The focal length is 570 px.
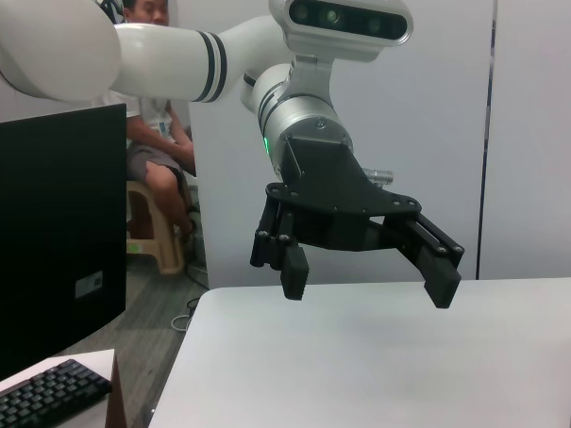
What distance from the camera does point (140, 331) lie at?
2175 mm

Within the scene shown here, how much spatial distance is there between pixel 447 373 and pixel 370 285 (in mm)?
207

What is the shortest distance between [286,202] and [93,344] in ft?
6.45

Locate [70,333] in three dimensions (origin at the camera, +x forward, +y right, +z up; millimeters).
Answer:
(880, -327, -182)

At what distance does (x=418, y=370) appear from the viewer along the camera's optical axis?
585 mm

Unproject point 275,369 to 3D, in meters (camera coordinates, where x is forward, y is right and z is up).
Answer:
(0.602, -0.011, -0.163)

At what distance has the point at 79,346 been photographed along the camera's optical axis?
210.8cm

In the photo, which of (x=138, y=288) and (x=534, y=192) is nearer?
(x=534, y=192)

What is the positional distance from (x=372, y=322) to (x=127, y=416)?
1285 mm

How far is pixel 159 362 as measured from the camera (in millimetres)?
1975

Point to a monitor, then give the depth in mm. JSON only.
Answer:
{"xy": [48, 242], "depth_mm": 784}

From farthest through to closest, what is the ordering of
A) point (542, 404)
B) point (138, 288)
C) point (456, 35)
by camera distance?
1. point (138, 288)
2. point (456, 35)
3. point (542, 404)

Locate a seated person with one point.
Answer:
(153, 139)

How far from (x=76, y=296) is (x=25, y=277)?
0.11 m

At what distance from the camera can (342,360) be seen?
608mm

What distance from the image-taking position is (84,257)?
2.792ft

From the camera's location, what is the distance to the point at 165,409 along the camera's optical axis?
55.1cm

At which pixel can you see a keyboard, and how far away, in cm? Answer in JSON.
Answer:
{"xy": [39, 402], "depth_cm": 86.4}

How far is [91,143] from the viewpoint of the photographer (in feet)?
2.60

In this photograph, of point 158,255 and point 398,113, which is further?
point 158,255
